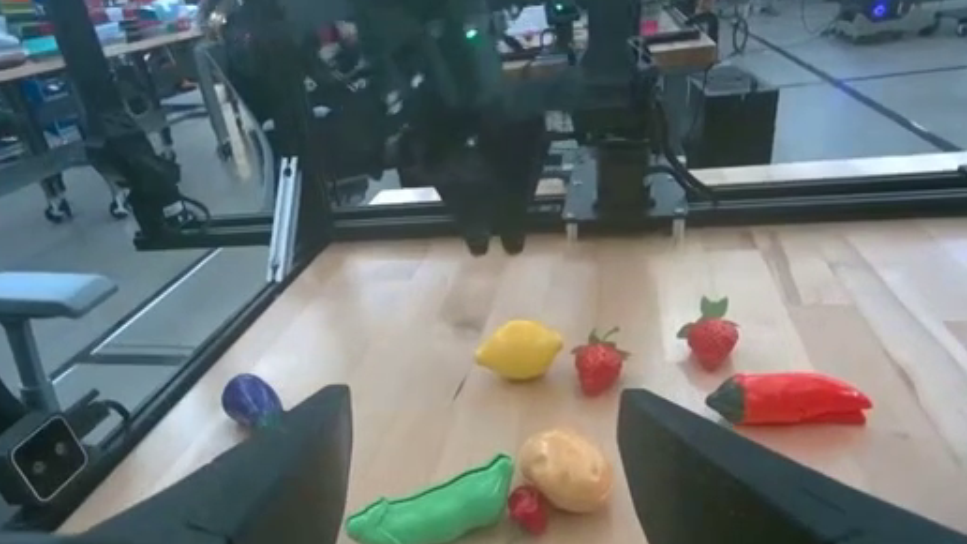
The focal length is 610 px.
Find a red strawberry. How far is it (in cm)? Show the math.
Position in the image: (596, 355)
Edge pixels: (594, 330), (608, 387)
Size in the image = sqrt((608 - 594)**2 + (387 - 330)**2) = 59 px
Real size ~ 4.1 cm
Depth = focal length * real size / size in the image = 610 * 4.1 / 59 = 42.4 cm
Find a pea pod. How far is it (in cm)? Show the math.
Position in the image: (415, 524)
Edge pixels: (358, 541), (509, 485)
Size in the image = sqrt((509 - 358)**2 + (541 - 485)**2) = 161 px
Real size ~ 8.5 cm
Depth = focal length * real size / size in the image = 610 * 8.5 / 161 = 32.2 cm
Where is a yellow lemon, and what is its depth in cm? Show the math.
Position in the image: (518, 353)
Edge pixels: (491, 334), (549, 365)
Size in the image = sqrt((549 - 491)**2 + (365 - 334)**2) = 66 px
Real size ~ 4.7 cm
Depth = focal length * real size / size in the image = 610 * 4.7 / 66 = 43.4 cm
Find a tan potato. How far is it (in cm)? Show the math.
Position in the image: (565, 466)
Edge pixels: (532, 436), (604, 502)
Size in the image = sqrt((604 - 532)**2 + (502 - 436)**2) = 98 px
Real size ~ 5.2 cm
Depth = focal length * real size / size in the image = 610 * 5.2 / 98 = 32.4 cm
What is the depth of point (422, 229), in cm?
72.1
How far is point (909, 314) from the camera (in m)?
0.44
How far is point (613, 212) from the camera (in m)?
0.64
